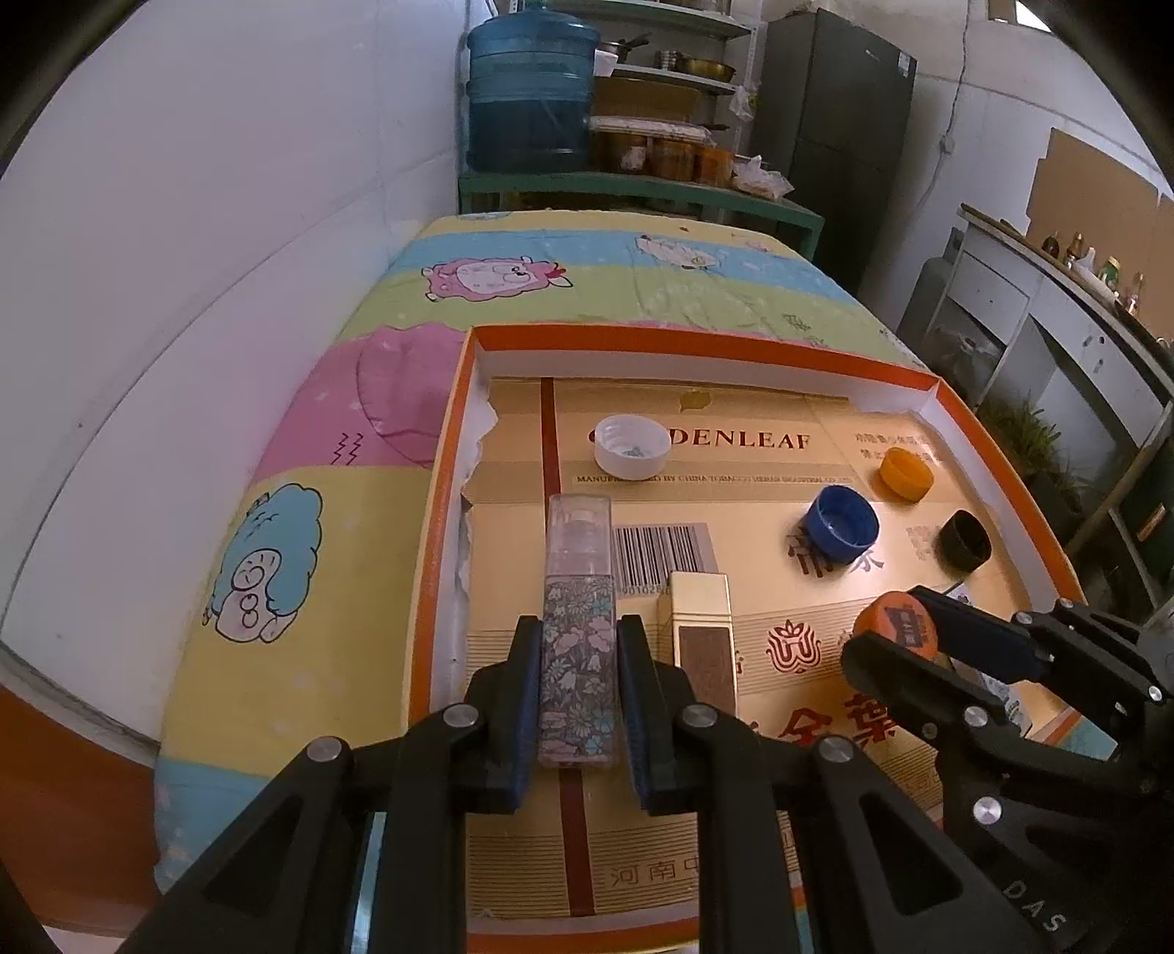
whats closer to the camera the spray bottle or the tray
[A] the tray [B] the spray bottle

[B]

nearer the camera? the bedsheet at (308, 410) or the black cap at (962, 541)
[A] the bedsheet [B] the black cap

[B]

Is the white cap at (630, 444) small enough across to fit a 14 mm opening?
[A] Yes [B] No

[B]

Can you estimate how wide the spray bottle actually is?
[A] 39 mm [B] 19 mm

[B]

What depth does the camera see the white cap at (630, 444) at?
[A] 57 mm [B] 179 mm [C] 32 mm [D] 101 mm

[B]

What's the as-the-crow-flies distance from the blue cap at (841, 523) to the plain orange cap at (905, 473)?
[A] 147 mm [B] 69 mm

[B]

